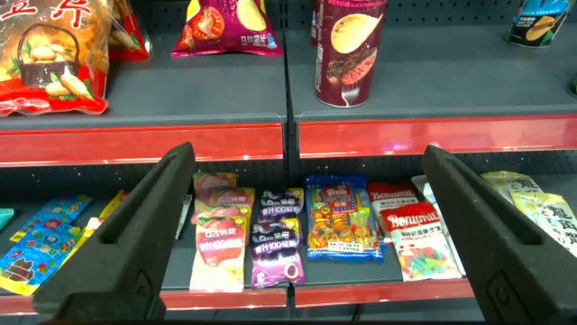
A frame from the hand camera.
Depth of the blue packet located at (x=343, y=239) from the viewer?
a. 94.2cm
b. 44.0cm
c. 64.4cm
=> c
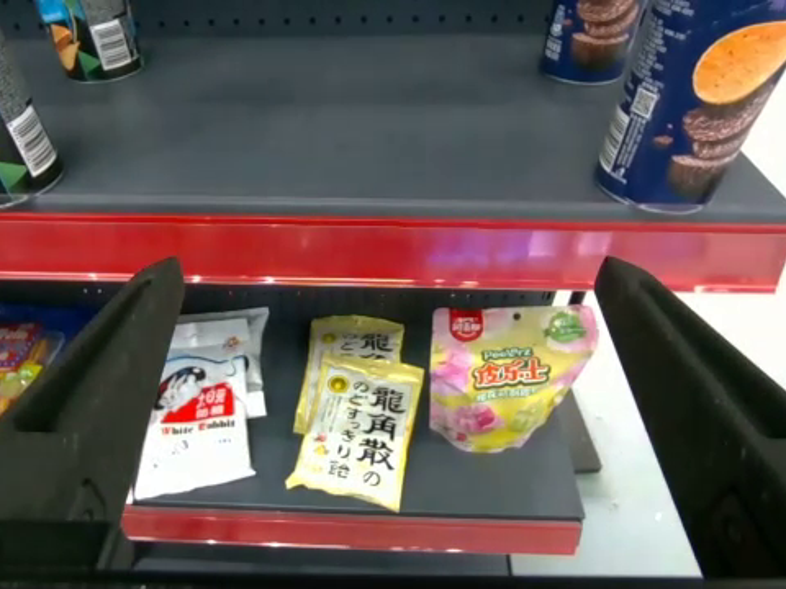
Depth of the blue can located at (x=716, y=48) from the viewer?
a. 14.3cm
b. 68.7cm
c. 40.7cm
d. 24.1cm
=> d
